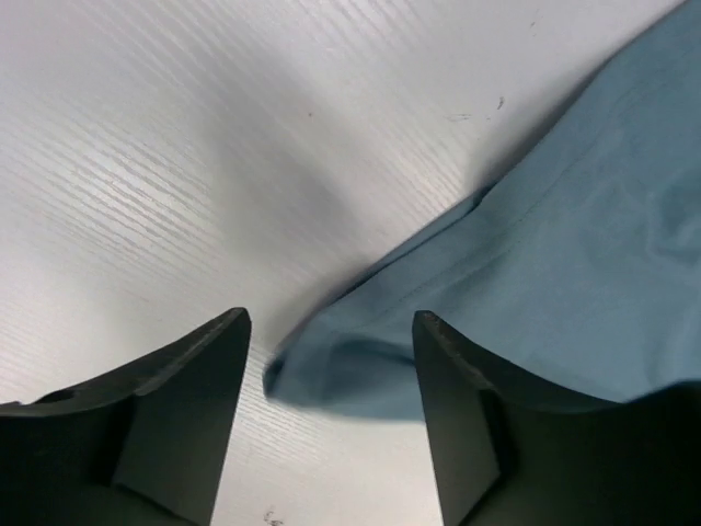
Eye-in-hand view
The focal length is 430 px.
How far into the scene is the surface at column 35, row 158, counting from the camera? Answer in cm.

Close to 14.6cm.

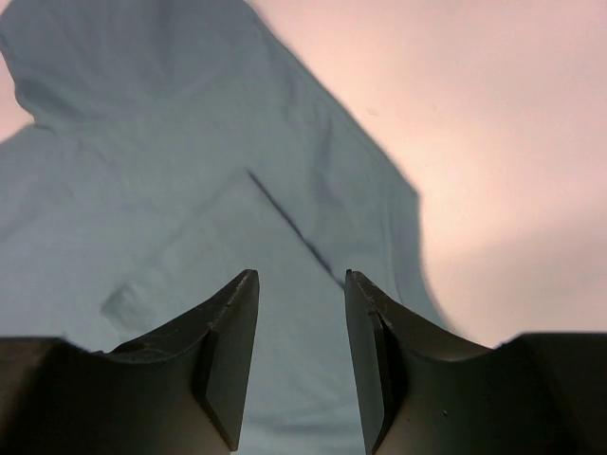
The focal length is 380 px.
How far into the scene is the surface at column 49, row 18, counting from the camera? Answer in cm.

Close to 33.5cm.

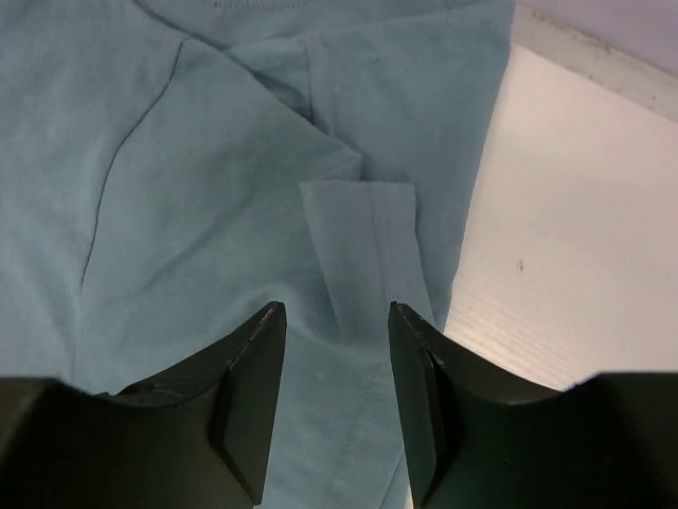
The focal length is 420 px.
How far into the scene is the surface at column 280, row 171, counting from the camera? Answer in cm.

Close to 19.3cm.

